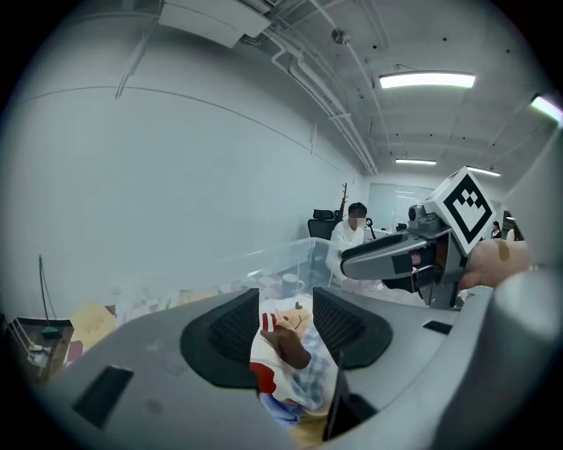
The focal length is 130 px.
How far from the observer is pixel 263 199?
161.6 centimetres

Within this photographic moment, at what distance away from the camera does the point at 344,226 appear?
4.825 feet

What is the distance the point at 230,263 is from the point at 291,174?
70.86 inches

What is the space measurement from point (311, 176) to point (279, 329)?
234.2 cm

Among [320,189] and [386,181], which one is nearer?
[320,189]

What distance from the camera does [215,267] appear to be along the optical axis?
0.902 ft

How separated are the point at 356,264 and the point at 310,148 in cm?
240.3

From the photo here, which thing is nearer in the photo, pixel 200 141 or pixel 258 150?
pixel 200 141

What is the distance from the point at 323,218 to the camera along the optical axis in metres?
2.02

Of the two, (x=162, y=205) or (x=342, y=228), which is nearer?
(x=162, y=205)

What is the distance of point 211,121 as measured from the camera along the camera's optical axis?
3.288 feet

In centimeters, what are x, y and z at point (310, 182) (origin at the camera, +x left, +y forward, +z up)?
(-46.9, 224.1, 73.6)

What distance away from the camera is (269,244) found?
180.7 centimetres

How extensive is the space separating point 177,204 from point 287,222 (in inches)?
55.49

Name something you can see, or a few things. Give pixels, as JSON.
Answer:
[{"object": "cloth", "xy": [284, 349]}]

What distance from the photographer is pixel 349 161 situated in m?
3.34

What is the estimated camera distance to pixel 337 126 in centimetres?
201.9

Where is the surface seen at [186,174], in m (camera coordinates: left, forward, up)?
(0.856, 0.971, 0.438)
